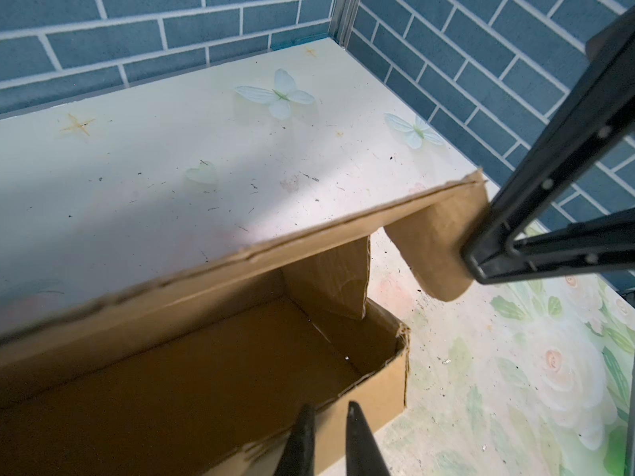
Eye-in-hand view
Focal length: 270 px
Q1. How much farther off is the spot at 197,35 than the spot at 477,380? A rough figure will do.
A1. approximately 142 mm

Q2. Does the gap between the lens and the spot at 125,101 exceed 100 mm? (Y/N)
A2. Y

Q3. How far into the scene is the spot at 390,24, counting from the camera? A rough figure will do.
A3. approximately 544 mm

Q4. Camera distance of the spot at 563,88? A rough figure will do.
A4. approximately 405 mm

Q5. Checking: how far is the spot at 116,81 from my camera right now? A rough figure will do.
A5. approximately 383 mm

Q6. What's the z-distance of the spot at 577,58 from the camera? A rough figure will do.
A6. approximately 383 mm

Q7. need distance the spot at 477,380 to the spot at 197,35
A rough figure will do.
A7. approximately 564 mm

